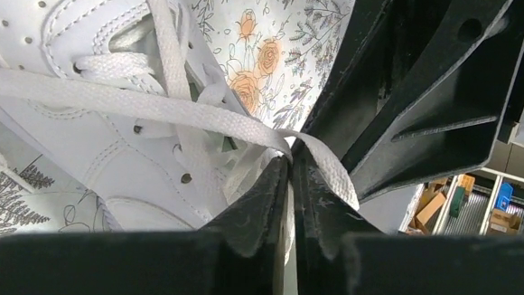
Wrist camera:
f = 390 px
Operator: How far off is the all-white low-top sneaker at column 60, row 36 from whoever took this picture in inches? Round it. Don't use digits.
Robot: five inches
Operator: Left or right: where is the all-white low-top sneaker at column 60, row 36 relative to the jaws?
Robot: left
